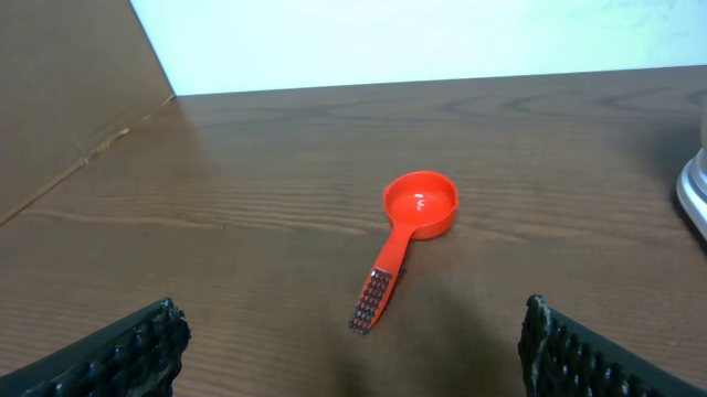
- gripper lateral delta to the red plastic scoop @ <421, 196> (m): 0.060 to the right
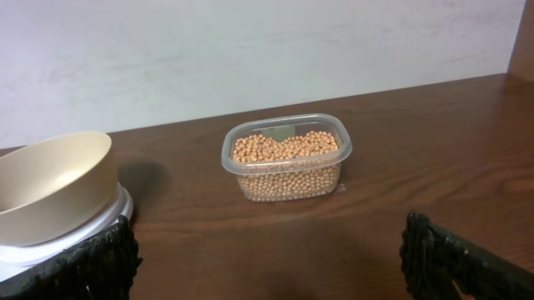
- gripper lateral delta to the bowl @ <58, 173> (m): 0.292 to the left
